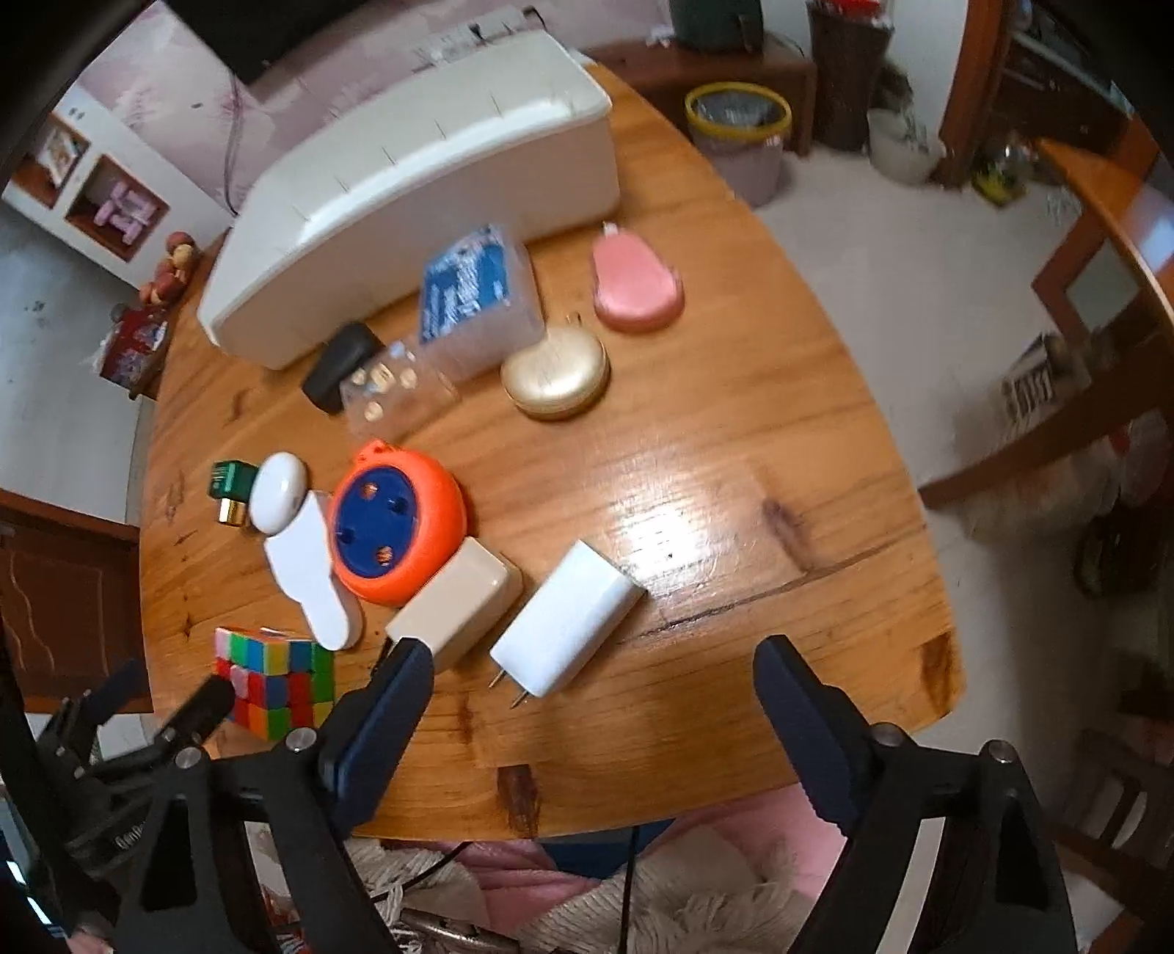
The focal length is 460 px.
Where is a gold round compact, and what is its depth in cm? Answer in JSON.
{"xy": [552, 379], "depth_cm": 20.5}
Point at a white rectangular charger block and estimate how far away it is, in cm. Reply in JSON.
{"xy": [585, 597], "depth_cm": 15.3}
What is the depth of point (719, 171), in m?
0.826
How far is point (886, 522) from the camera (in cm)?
17.6
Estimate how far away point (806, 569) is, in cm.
18.1
